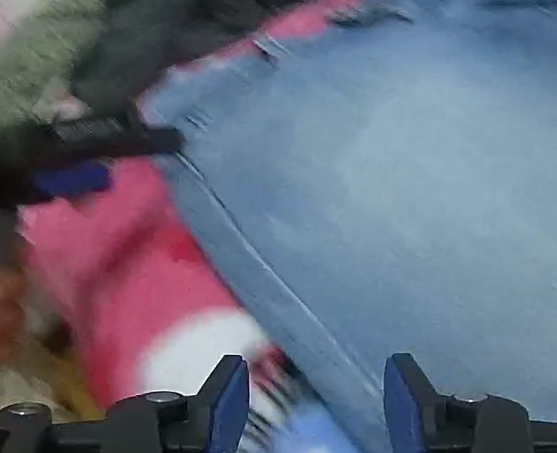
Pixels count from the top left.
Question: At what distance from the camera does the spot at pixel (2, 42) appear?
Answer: The spot at pixel (2, 42) sits about 32.7 in away.

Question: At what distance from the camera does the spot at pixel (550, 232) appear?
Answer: The spot at pixel (550, 232) sits about 7.6 in away.

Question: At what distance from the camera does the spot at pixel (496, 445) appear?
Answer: The spot at pixel (496, 445) sits about 3.1 in away.

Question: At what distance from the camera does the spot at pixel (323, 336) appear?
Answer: The spot at pixel (323, 336) sits about 8.2 in away.

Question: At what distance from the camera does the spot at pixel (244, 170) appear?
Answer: The spot at pixel (244, 170) sits about 13.0 in away.

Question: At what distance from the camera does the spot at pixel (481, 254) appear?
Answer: The spot at pixel (481, 254) sits about 8.0 in away.

